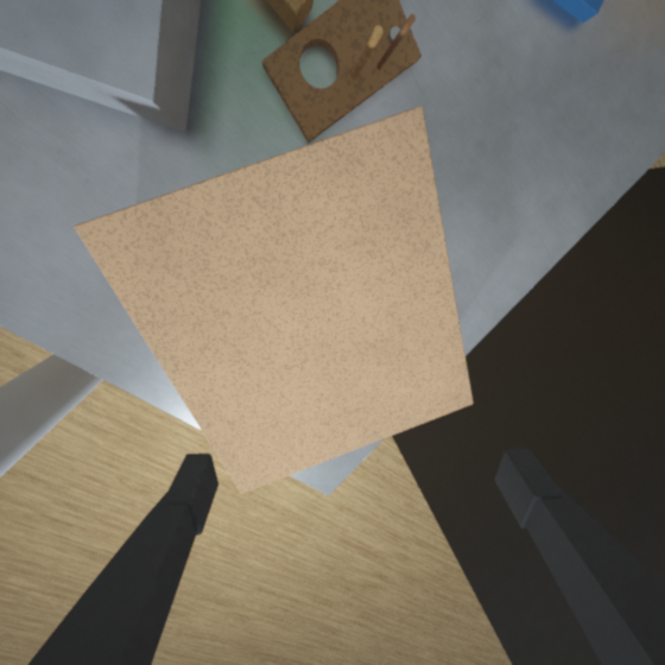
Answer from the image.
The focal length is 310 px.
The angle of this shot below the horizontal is 67°.
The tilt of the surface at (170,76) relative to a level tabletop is 90°.
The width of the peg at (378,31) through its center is 0.6 cm.
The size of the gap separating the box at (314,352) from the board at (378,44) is 1.4 cm.
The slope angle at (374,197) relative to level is 0°.
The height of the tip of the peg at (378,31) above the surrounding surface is 6.4 cm.
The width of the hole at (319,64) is 3.1 cm.
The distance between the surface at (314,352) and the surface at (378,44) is 24.7 cm.
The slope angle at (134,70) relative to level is 0°.
